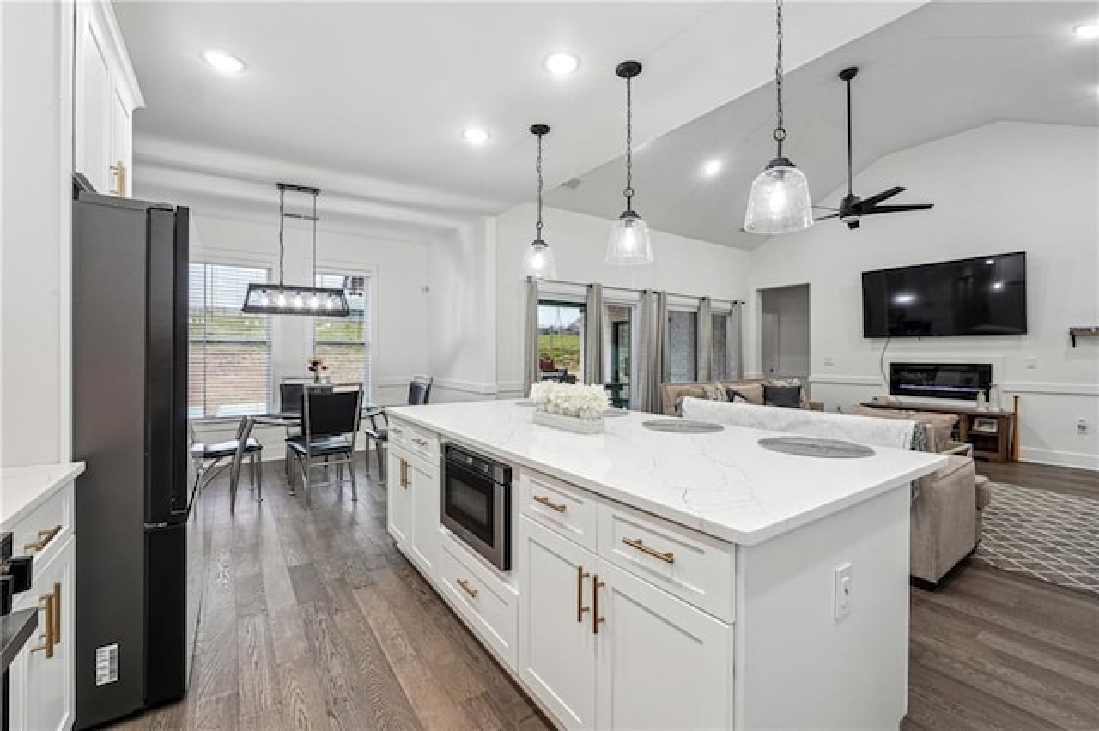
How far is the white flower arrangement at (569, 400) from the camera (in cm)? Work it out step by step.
Opposite edges: (529, 395), (609, 403)
Real span ≈ 38.4 cm
Span in the image = √((609 − 529)² + (403 − 395)²) = 80 px
Focal length ≈ 500 px
Depth = focal length × real span ÷ span in the image = 500 × 38.4 ÷ 80 = 240.0 cm
